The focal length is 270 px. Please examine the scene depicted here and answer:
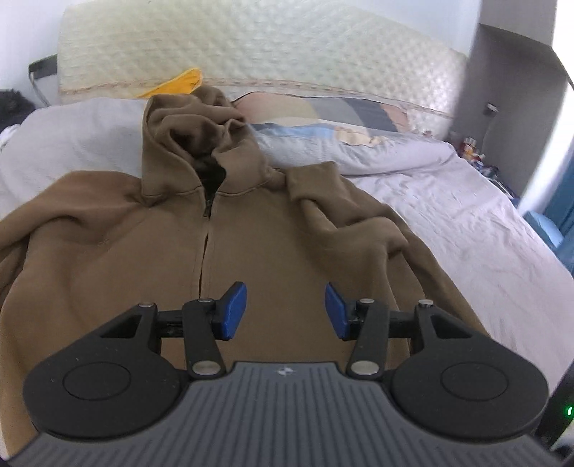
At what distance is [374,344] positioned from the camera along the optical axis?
0.239 ft

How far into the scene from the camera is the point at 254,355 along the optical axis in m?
0.30

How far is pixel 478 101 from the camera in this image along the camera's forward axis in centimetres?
109.1

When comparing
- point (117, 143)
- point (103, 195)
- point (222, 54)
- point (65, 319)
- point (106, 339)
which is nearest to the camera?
point (106, 339)

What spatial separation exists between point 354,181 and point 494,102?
1.26 metres

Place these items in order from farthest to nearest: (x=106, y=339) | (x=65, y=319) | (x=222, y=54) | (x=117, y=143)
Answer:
(x=222, y=54)
(x=117, y=143)
(x=65, y=319)
(x=106, y=339)

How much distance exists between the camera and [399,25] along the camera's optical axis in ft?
2.67

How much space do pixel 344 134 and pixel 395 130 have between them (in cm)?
36.4

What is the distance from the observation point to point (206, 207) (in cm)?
48.6

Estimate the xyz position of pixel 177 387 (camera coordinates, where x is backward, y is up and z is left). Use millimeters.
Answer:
(-52, -36, 26)

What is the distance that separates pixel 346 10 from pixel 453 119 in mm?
790

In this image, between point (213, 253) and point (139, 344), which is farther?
point (213, 253)

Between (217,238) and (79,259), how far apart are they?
241 millimetres

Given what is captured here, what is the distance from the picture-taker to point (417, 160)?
779 millimetres

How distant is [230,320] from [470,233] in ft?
2.38

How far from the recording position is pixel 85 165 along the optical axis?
0.51 m

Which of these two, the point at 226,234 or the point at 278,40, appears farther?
the point at 278,40

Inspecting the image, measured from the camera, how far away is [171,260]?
391 mm

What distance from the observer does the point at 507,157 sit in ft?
3.71

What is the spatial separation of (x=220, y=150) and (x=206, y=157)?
1.25 inches

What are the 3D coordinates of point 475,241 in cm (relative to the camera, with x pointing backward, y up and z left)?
(-59.0, -2.7, -49.2)

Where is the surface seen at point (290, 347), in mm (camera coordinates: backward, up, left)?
(-314, -144, -2)

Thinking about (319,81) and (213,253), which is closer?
(213,253)
